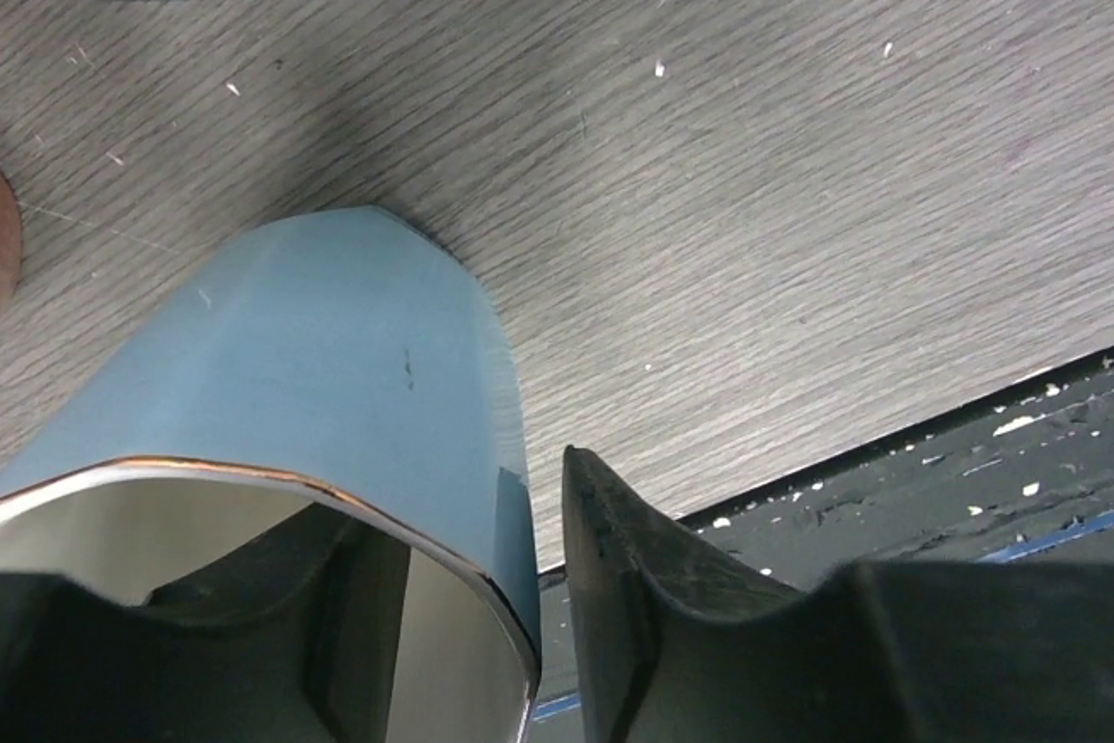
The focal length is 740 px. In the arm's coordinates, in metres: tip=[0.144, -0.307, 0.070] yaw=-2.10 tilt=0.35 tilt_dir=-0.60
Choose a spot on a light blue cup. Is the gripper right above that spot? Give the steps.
Light blue cup: pixel (309, 385)
Where the gripper would land: (484, 462)
Gap right in the picture ≈ -0.022 m
Gap up in the picture ≈ 0.042 m
Picture right, in the arm's axes = (cos(yaw), sin(yaw)) = (cos(-2.10), sin(-2.10)) = (-0.505, -0.863)
Picture up, in the arm's axes = (-sin(yaw), cos(yaw)) = (0.863, -0.505)
Move = gap right * picture right + gap up * picture up = -0.022 * (-0.505, -0.863) + 0.042 * (0.863, -0.505) = (0.047, -0.002) m
Target = tip + move = (0.144, -0.307) + (0.047, -0.002) = (0.191, -0.309) m
Length of the move = sqrt(0.047^2 + (-0.002)^2) = 0.047 m
Lined up (within 0.02 m)? 0.047 >= 0.02, so no
